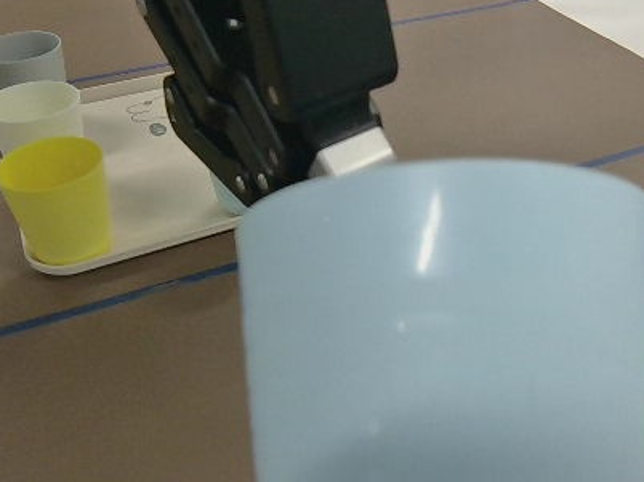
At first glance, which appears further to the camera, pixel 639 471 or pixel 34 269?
pixel 34 269

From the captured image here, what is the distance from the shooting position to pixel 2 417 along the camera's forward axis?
48.7cm

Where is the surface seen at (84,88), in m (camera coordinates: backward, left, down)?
(-0.814, 0.255, -0.164)

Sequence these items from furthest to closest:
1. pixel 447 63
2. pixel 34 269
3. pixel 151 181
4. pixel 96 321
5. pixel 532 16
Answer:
pixel 532 16, pixel 447 63, pixel 151 181, pixel 34 269, pixel 96 321

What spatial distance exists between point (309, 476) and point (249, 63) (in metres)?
0.124

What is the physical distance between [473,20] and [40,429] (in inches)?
29.72

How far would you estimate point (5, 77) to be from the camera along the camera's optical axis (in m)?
0.722

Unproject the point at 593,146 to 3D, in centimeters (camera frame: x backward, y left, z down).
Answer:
(-70.8, -26.8, -9.3)

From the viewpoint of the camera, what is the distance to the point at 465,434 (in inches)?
3.92

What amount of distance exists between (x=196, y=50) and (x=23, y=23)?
91.6 centimetres

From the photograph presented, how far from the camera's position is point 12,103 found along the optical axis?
2.213 ft

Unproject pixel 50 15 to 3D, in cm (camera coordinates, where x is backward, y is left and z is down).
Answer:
(-104.9, 37.6, -31.5)

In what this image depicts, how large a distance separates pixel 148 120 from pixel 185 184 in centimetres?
13.8

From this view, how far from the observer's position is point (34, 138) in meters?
0.635

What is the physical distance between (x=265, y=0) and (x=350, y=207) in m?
0.081

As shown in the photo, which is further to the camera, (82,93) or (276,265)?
(82,93)

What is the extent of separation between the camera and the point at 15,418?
48.5 cm

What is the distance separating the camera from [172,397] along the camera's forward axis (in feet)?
1.606

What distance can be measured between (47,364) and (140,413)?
85 millimetres

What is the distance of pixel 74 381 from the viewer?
50.6 cm

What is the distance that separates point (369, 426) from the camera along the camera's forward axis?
103 millimetres

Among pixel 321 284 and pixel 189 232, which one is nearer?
pixel 321 284

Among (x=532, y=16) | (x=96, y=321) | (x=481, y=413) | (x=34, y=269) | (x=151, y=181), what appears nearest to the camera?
(x=481, y=413)
